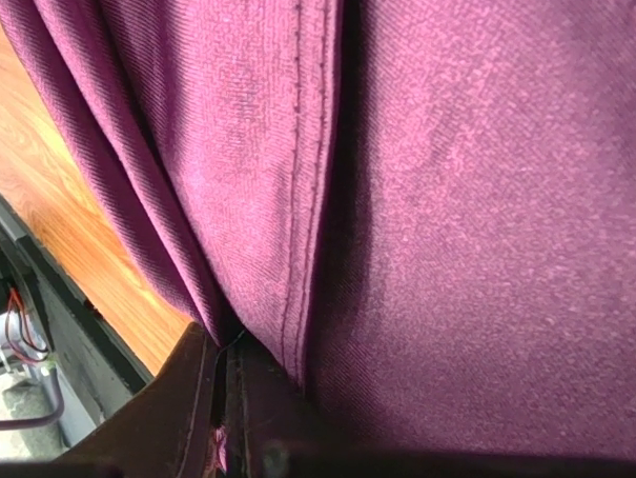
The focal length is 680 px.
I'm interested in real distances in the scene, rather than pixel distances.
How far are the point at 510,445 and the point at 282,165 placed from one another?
0.052m

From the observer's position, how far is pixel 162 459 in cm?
7.2

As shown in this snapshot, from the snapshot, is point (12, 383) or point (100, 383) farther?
point (12, 383)

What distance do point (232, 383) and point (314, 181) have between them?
33mm

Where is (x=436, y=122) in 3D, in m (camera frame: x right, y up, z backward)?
(0.014, 0.014, -0.087)

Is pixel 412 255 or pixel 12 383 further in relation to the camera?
pixel 12 383

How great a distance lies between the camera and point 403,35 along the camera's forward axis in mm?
86

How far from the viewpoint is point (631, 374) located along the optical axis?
7.8cm

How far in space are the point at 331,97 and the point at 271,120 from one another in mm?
14

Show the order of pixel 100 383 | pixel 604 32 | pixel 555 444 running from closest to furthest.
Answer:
pixel 604 32 → pixel 555 444 → pixel 100 383

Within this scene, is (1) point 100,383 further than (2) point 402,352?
Yes

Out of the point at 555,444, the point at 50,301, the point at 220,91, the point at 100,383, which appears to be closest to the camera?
the point at 555,444

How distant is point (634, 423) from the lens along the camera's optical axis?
3.14 inches

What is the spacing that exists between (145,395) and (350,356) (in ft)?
0.118

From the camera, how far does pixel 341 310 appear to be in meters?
0.114

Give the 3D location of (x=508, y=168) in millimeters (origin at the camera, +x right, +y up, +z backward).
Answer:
(21, 8, -81)

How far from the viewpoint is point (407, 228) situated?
0.318 feet

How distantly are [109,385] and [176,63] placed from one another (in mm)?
291

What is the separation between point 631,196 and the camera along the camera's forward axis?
0.237ft

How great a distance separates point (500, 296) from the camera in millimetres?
88

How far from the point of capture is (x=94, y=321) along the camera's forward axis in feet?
1.275

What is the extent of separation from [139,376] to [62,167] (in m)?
0.123

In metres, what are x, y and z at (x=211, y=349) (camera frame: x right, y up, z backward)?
(-0.019, -0.020, -0.121)
